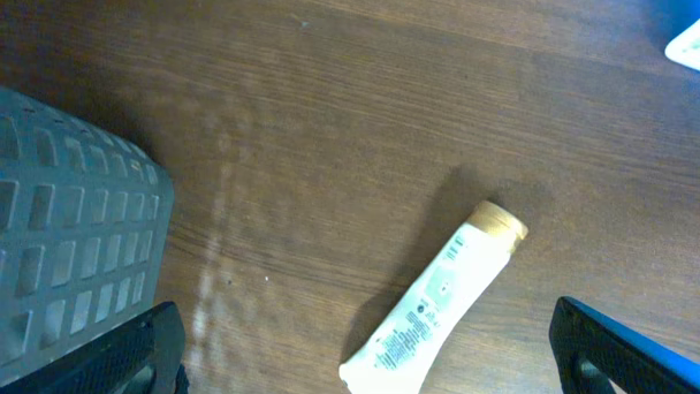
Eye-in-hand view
Where does the grey perforated basket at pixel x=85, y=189 sit laterally compared with the fingertips? Left 179 mm.
how far do the fingers have to go forward to get to the white tube About 144 mm.
Distance the end effector must still advance to draw level with the grey perforated basket? About 140 mm.
What horizontal-and-vertical displacement aligns the gripper with the white tube? Right 14 mm and down 203 mm.
